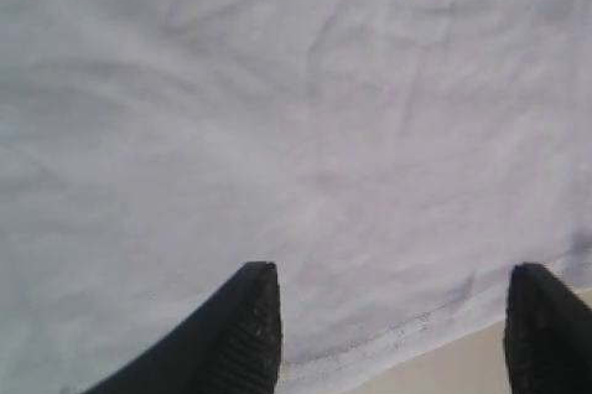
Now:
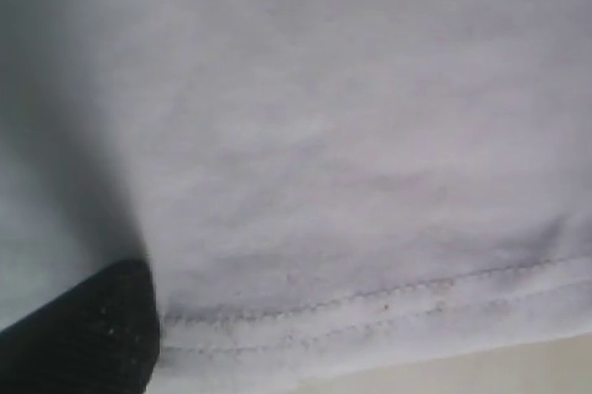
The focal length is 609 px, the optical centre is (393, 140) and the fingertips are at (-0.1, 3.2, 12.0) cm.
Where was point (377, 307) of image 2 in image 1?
[398, 333]
